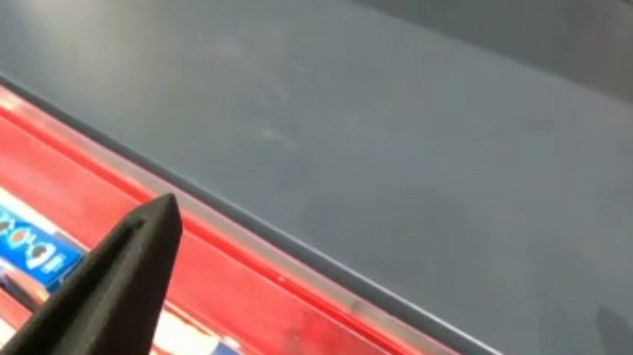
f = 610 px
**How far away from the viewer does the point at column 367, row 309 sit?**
21 cm

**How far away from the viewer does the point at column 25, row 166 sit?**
30 cm

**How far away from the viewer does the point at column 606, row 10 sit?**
33 cm

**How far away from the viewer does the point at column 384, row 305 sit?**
21 cm

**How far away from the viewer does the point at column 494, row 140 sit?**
26 cm

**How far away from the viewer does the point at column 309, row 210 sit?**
24 cm

